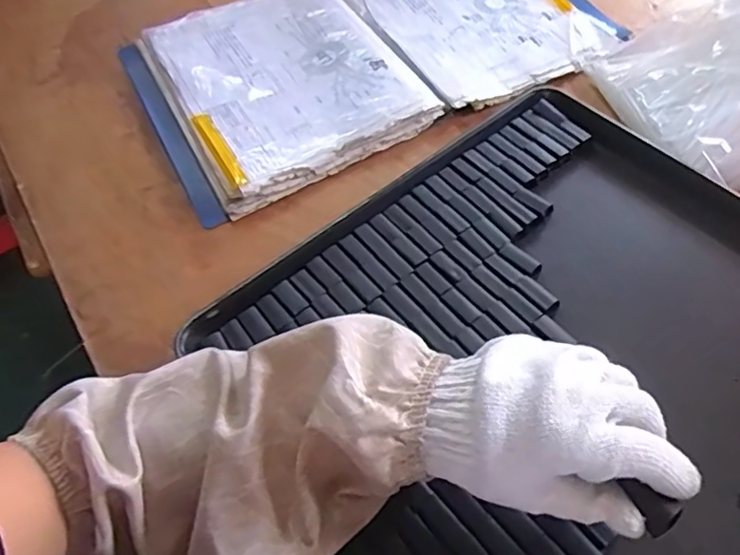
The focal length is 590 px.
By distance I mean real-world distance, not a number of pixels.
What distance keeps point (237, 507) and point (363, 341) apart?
0.331ft

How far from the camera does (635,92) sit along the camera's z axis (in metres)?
0.512

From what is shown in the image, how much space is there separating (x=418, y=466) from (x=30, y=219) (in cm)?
43.2

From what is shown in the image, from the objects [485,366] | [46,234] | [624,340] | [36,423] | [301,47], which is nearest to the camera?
[485,366]

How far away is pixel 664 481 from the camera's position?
27.5 cm

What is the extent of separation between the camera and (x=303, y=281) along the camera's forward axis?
0.468 m

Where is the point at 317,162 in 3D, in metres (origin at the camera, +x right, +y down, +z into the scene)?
(-0.043, -0.103, 0.536)

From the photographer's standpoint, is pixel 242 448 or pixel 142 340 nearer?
pixel 242 448

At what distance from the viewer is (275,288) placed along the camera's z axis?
0.465 meters

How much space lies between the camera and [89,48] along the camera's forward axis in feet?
2.365

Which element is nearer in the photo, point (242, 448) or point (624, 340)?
point (242, 448)

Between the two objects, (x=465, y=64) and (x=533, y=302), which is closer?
(x=533, y=302)

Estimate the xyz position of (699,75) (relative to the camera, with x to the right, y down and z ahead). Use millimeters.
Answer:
(302, -186, 487)

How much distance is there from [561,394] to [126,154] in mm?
484

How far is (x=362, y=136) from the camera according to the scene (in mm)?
541

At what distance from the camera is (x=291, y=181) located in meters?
0.532

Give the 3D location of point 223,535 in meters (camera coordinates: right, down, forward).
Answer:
(-0.069, 0.127, 0.320)

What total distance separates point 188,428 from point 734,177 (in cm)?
44.3

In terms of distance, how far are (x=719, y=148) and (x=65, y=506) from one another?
1.677ft

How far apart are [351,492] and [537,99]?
378 mm

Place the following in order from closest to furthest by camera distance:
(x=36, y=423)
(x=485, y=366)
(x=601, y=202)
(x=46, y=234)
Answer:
(x=485, y=366) < (x=36, y=423) < (x=601, y=202) < (x=46, y=234)

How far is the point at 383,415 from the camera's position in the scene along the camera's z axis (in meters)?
0.297

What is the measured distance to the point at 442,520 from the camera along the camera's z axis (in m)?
0.350
